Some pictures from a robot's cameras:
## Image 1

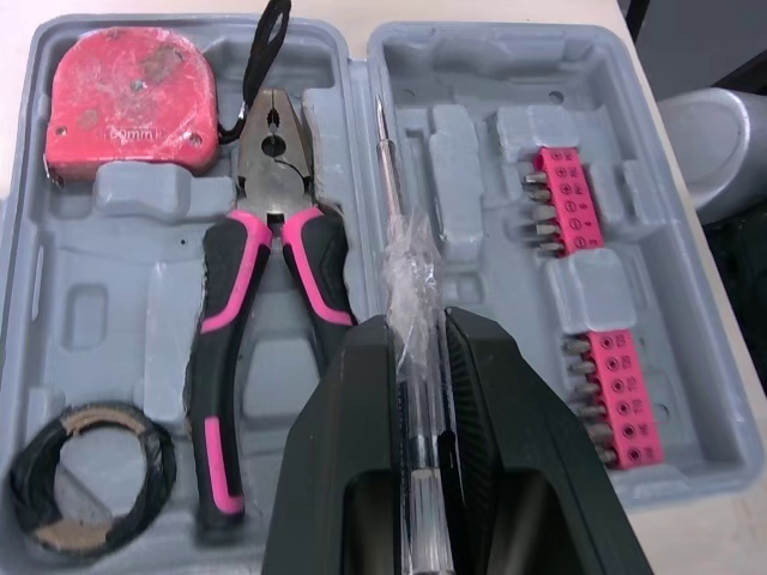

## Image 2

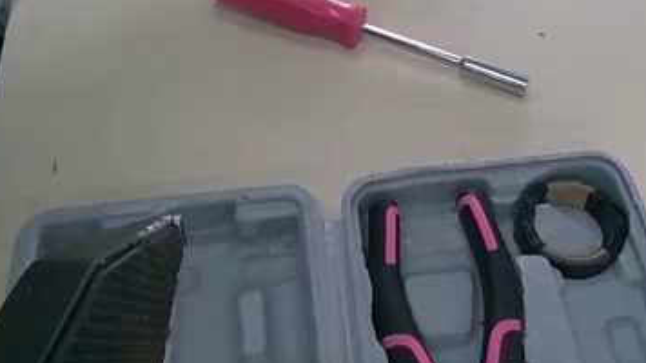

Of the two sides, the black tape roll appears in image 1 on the left.
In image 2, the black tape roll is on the right.
